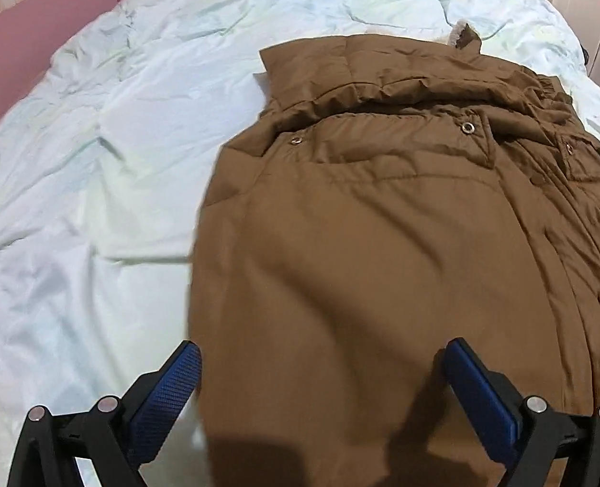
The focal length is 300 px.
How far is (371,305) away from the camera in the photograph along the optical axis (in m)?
0.13

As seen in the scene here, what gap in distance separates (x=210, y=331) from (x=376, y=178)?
0.13 m

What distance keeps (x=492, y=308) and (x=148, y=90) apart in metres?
0.60

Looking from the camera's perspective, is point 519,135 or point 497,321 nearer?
point 497,321

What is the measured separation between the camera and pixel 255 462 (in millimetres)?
101

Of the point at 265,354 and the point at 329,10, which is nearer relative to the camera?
the point at 265,354

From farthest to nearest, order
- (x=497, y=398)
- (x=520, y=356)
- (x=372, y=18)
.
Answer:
(x=372, y=18), (x=520, y=356), (x=497, y=398)

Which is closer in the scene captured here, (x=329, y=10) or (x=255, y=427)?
(x=255, y=427)

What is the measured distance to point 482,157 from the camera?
19.4 cm

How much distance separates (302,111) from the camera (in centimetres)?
25.9

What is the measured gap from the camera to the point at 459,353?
0.09 metres

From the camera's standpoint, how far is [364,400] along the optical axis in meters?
0.11

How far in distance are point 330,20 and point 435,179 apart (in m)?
0.71

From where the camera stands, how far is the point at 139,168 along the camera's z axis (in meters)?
0.31

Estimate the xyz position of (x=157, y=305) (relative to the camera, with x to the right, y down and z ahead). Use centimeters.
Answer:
(-11.0, 4.5, 20.6)

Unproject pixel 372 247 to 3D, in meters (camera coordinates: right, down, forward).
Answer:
(0.037, 0.002, 0.148)

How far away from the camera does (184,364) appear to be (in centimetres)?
9.8

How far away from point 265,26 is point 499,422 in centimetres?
84.8

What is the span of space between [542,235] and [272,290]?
0.609ft

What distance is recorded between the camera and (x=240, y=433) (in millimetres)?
110

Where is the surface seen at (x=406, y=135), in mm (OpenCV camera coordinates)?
(80, -85, 207)

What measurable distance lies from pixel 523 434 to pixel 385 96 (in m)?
0.27

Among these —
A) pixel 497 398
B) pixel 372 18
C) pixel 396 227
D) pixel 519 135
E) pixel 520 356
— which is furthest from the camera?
pixel 372 18
